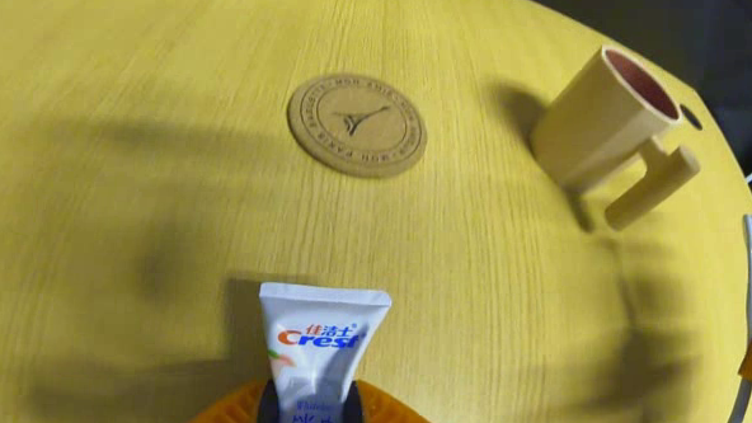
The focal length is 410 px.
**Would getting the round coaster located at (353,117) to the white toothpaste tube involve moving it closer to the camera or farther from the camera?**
closer

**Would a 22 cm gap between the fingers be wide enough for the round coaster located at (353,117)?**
Yes.

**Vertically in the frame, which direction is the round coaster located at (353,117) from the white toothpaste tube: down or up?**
up

